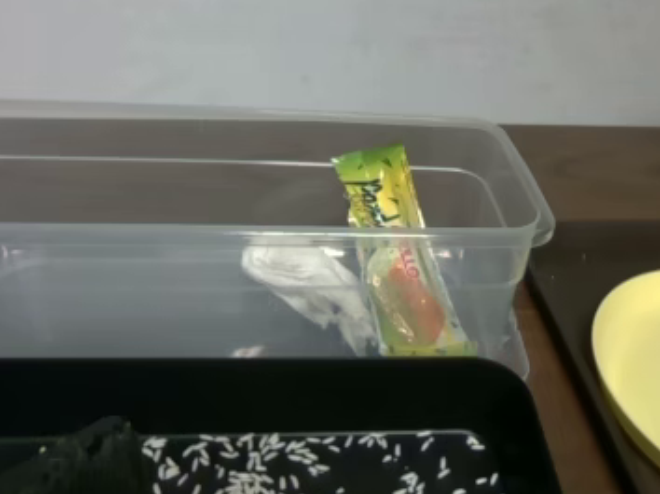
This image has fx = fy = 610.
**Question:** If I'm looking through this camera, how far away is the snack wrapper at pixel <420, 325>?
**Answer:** 29.1 cm

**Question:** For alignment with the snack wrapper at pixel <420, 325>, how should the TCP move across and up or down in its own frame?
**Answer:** left by 0.1 cm, then down by 9.7 cm

